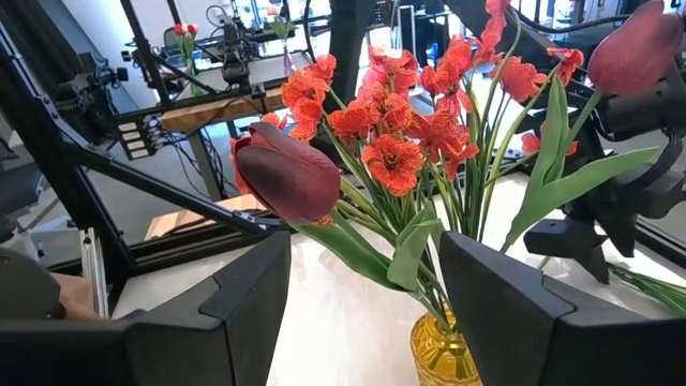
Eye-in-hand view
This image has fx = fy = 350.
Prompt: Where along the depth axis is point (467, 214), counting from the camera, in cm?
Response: About 25.6 cm from the camera.

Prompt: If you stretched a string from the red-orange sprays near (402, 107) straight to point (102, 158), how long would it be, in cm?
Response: About 46.3 cm, straight-line.

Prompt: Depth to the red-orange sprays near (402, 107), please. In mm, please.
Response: About 195 mm from the camera.

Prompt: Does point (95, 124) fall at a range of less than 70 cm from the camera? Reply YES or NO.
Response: NO

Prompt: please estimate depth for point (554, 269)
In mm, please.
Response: Somewhere near 444 mm.

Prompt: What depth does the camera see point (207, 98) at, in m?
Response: Looks like 1.504 m.

